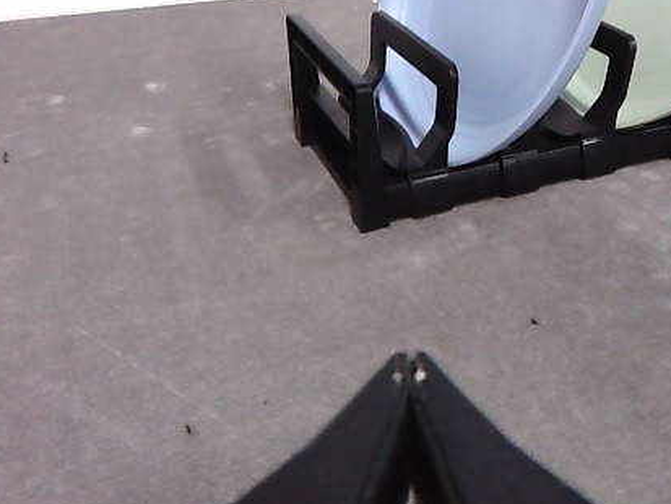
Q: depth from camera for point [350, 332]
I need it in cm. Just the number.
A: 31.5
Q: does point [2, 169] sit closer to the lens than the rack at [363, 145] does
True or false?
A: False.
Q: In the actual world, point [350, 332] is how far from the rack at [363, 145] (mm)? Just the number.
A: 95
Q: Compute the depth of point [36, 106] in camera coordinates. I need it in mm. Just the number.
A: 517
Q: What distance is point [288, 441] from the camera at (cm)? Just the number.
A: 27.0
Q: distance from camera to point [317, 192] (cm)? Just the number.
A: 41.3
